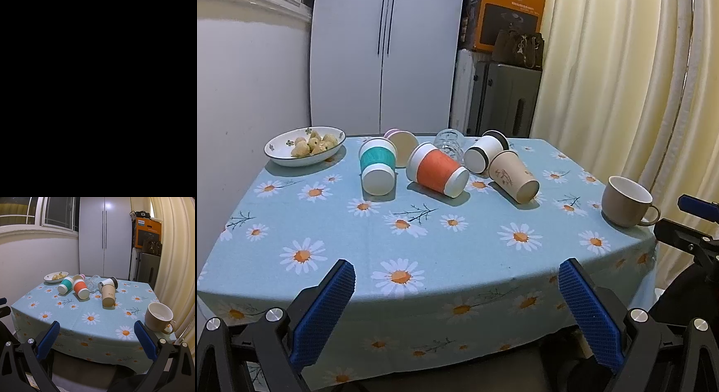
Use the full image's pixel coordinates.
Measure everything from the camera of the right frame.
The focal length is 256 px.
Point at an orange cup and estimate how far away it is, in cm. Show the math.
Pixel: (439, 175)
Endpoints: (411, 155), (463, 190)
Span in the image = sqrt((463 - 411)^2 + (190 - 155)^2) = 63 px
Physical span: about 10.8 cm
Depth = focal length * physical span / span in the image = 256 * 10.8 / 63 = 43.9 cm
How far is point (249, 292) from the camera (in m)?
0.206
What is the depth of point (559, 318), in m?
0.420
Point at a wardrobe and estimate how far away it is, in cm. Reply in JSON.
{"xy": [383, 30], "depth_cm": 137.8}
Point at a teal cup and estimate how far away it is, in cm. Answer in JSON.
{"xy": [375, 168], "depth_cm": 39.2}
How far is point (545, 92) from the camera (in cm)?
133.4
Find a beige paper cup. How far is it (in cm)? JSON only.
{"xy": [514, 176], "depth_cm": 43.9}
